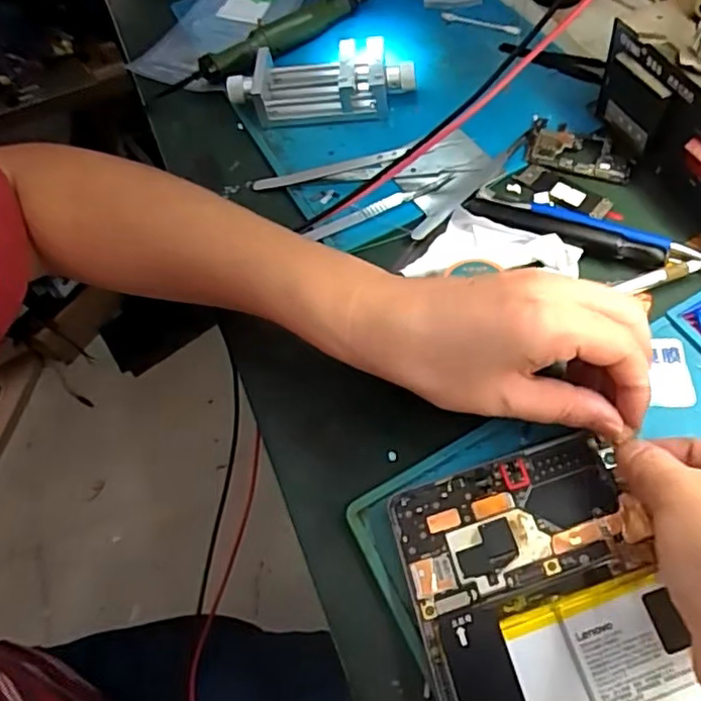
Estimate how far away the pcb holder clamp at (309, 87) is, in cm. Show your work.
Edge pixels: (226, 91), (414, 74)
True size ~ 14.6 cm
Apparent size = sqrt((414 - 226)**2 + (91 - 74)**2) = 189 px
Focal length ~ 630 px
Depth = focal length * true size / apparent size = 630 * 14.6 / 189 = 48.7 cm
